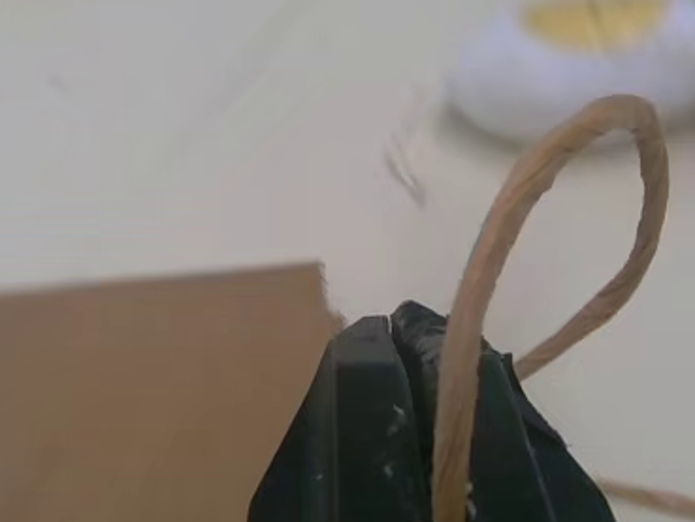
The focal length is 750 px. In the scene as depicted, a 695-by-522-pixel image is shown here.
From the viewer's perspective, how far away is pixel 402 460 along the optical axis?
6.3 centimetres

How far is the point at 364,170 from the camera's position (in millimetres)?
264

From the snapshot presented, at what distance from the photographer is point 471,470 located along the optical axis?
0.203 ft

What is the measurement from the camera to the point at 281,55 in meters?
0.322

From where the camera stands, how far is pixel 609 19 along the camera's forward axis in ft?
0.824

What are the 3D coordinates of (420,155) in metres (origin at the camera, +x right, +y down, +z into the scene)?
(0.026, -0.037, 0.263)

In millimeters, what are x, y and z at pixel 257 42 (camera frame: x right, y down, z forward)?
(-40, -97, 332)

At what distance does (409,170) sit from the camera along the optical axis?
0.260 metres

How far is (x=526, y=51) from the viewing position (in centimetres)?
25.0

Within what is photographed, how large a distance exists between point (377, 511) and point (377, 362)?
1.8cm

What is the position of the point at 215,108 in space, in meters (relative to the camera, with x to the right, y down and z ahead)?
(-0.053, -0.062, 0.303)

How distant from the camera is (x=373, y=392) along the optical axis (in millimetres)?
70

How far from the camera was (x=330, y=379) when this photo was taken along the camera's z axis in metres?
0.073
